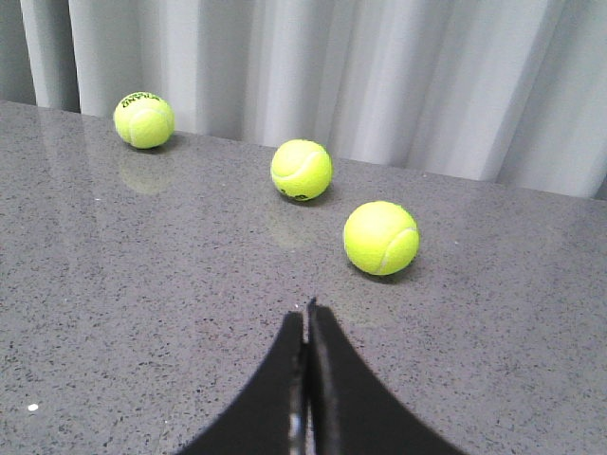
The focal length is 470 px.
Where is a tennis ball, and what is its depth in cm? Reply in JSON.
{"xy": [144, 118], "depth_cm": 54.4}
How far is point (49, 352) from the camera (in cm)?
31.2
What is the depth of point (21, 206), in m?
0.447
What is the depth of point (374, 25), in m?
0.574
